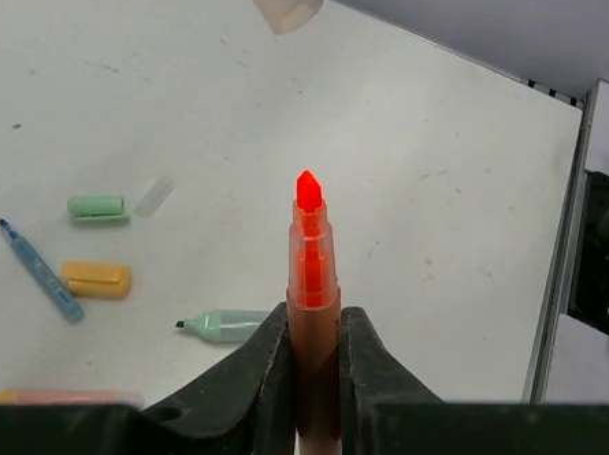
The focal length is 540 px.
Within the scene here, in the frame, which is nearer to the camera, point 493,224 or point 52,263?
point 52,263

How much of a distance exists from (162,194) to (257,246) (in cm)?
9.4

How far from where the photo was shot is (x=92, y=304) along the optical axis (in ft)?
1.293

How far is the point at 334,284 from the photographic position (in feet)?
0.356

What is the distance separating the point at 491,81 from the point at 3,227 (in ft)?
1.790

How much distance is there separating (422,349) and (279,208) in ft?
0.564

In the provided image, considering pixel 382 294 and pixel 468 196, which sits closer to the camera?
pixel 382 294

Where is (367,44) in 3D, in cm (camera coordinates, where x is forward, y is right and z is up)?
(65.7, 7.7, 22.1)

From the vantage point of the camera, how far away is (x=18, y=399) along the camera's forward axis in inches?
13.32

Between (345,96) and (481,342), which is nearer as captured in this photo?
(481,342)

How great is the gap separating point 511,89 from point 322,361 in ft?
2.049

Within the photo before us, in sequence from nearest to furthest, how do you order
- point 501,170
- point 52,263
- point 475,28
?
point 52,263 → point 501,170 → point 475,28

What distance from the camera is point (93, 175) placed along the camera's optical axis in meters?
0.467

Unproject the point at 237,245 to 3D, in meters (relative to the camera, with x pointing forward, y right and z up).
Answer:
(0.445, -0.054, -0.015)

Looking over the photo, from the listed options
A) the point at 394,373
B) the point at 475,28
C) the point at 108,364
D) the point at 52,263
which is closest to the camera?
the point at 394,373

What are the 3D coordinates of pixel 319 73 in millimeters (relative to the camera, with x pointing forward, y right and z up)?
(606, 18, 171)

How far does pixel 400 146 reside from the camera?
0.553 m

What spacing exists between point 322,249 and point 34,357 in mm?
330

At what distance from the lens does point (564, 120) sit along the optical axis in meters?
0.632

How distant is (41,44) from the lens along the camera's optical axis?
1.831 feet

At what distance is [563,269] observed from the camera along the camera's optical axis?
1.568 feet

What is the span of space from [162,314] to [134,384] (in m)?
0.055

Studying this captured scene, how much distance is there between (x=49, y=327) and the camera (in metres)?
0.378
